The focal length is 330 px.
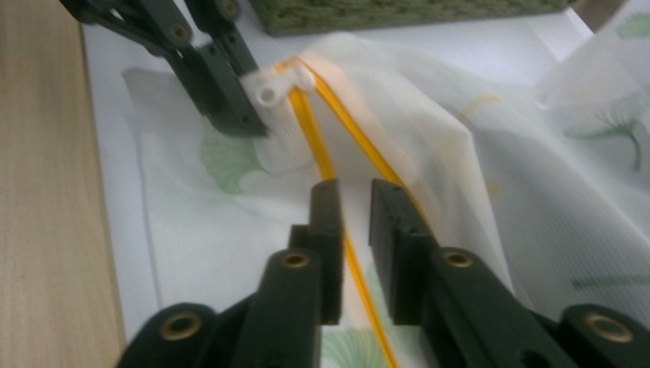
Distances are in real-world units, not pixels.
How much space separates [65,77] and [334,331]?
0.206 meters

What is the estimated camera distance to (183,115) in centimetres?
18.2

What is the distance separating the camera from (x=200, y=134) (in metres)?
0.181

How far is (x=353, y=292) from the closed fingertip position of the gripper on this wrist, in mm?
72

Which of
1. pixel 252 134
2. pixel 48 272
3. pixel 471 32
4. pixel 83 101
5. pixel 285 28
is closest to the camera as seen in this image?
pixel 252 134

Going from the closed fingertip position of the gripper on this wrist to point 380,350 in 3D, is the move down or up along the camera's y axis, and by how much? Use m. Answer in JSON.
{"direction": "down", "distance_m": 0.072}

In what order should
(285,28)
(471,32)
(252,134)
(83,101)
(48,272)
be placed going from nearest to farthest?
(252,134) → (48,272) → (83,101) → (285,28) → (471,32)

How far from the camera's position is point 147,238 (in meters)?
0.155

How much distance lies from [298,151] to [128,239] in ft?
0.305

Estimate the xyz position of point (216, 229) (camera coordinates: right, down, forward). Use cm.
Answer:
(-5.3, 2.2, 16.5)

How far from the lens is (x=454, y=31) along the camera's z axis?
29.9 cm

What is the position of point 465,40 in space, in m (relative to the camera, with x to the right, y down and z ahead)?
(0.126, -0.129, 0.297)

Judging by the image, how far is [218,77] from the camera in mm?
119

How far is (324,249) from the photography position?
2.73 inches

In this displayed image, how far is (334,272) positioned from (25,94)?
0.211 meters

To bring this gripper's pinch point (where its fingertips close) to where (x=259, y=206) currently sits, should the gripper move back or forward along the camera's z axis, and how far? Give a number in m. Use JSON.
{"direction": "forward", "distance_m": 0.063}

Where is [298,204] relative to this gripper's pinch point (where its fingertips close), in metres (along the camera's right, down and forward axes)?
(-0.022, 0.004, 0.060)

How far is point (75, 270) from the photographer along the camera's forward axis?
15.5 centimetres

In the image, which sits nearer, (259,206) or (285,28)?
(259,206)

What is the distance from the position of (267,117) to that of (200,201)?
7.5cm

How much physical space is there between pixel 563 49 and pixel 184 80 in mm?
376

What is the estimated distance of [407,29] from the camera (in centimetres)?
28.1

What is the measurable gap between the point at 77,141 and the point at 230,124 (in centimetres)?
11.8

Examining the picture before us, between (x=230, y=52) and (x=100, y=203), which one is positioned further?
(x=100, y=203)

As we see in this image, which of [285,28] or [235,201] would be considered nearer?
[235,201]

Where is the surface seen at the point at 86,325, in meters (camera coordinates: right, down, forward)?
(-0.106, 0.063, 0.147)

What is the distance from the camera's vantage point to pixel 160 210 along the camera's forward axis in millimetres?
161
